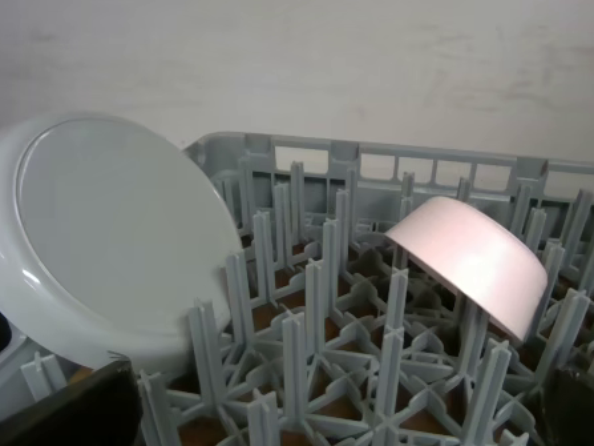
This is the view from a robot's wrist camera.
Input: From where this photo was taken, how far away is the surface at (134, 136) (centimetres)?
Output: 31.9 cm
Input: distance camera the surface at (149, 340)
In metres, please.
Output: 0.252 m
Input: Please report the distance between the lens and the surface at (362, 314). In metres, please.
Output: 0.354 m
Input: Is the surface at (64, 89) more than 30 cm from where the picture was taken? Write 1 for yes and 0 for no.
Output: 1
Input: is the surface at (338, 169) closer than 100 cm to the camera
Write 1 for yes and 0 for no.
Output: 1
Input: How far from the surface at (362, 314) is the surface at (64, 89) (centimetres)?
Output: 57.2 cm
